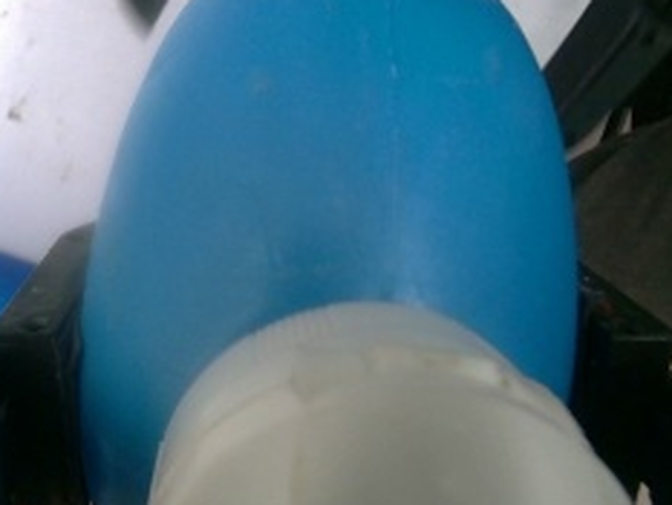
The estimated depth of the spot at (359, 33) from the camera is 7.7cm.
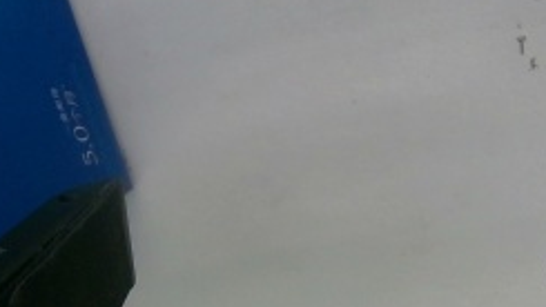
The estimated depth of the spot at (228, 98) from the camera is 22.0cm.
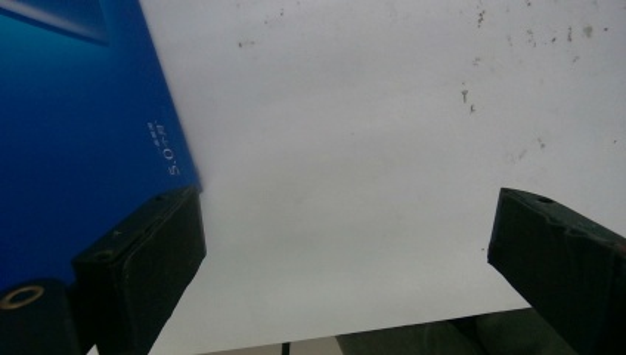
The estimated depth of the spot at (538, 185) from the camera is 21.2cm.
